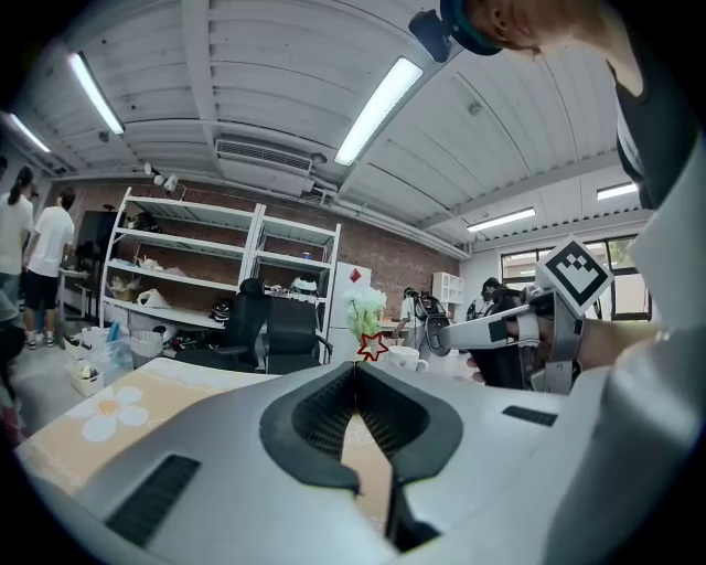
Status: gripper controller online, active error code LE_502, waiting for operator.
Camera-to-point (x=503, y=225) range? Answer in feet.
9ft.
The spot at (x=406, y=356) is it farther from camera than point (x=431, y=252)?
No.
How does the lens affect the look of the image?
The wide fisheye lens bends straight lines and leaves the corners dark.
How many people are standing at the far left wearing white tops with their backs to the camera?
Two people
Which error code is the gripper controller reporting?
LE_502
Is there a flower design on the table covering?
Yes
